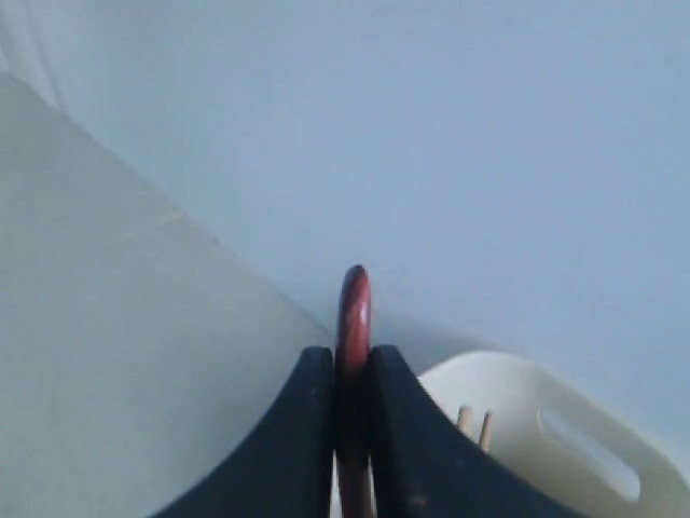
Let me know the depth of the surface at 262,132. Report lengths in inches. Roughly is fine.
23 inches

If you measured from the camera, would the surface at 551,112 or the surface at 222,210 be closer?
the surface at 551,112

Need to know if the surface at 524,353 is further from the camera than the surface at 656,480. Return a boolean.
true

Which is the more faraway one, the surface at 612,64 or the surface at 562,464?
the surface at 562,464

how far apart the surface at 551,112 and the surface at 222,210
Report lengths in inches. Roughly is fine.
21 inches

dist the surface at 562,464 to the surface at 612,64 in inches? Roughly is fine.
11 inches

